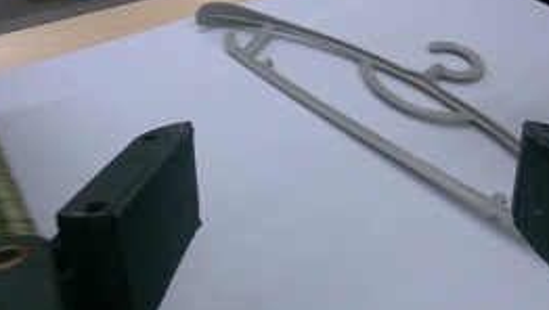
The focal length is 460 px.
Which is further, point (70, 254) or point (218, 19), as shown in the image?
point (218, 19)

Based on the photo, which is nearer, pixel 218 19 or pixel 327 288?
pixel 327 288

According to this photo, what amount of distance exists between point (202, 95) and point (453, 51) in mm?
256

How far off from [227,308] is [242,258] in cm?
3.1

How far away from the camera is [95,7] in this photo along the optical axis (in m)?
1.691

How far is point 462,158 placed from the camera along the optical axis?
0.341m

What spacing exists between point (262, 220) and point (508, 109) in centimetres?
24.6

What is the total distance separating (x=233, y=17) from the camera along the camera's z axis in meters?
0.445

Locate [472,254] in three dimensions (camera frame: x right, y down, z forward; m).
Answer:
(0.126, 0.063, 0.283)

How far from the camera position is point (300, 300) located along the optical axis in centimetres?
26.0

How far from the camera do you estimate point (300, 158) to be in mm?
336

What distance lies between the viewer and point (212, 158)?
1.093 ft

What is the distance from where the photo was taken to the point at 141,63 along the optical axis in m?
0.410

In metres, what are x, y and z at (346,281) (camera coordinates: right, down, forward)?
(0.043, 0.074, 0.269)

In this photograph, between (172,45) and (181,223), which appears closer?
(181,223)

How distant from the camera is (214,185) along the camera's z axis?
31.6 centimetres

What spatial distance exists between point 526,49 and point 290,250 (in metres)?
0.354
